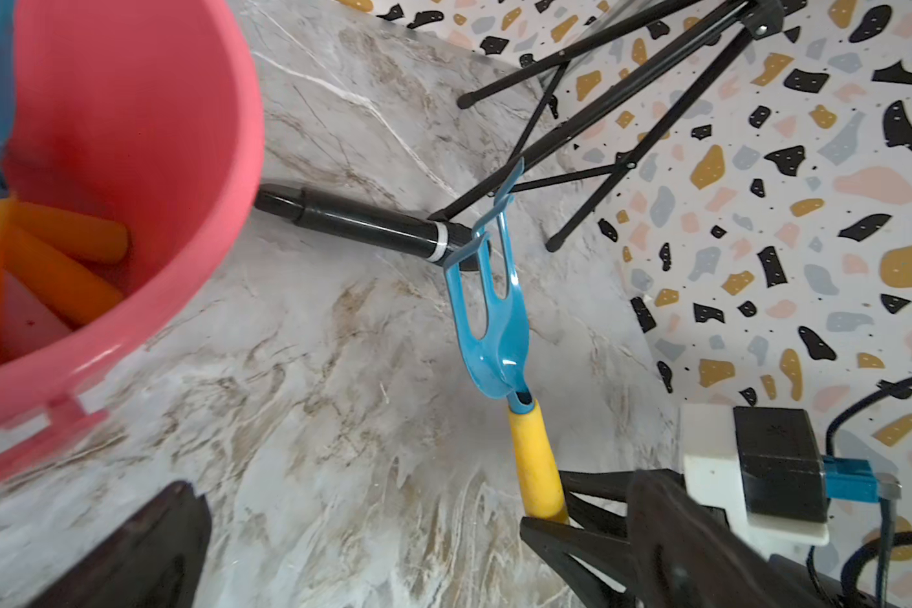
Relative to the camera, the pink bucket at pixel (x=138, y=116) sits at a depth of 210 millimeters.
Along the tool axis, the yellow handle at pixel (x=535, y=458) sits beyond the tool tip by 94 millimeters.
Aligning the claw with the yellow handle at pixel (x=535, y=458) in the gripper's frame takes 61 millimeters to the right and 103 millimeters down.
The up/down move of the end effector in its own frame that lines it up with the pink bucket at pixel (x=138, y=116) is 48 millimeters up.
